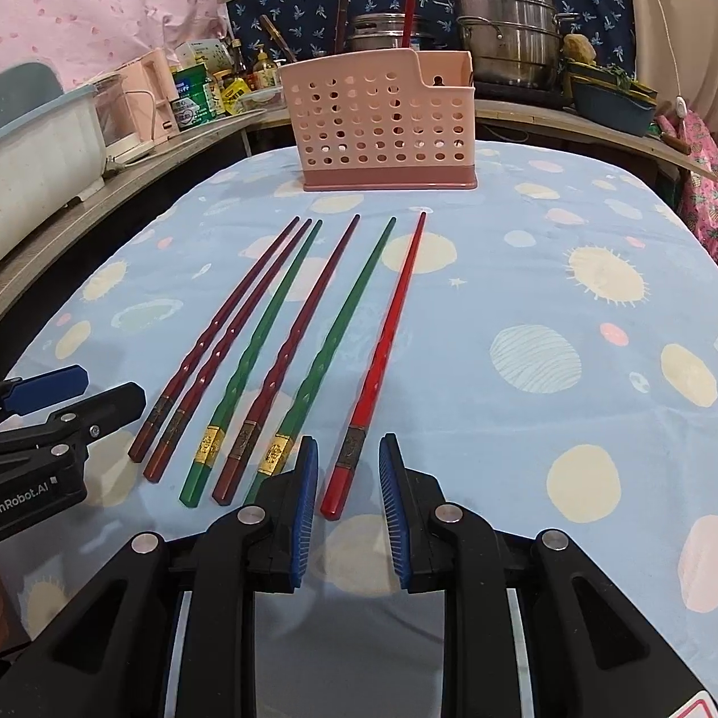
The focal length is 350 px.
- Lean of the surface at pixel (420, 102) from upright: 1 deg
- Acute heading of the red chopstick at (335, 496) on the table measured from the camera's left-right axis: 71 deg
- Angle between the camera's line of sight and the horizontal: 48 deg
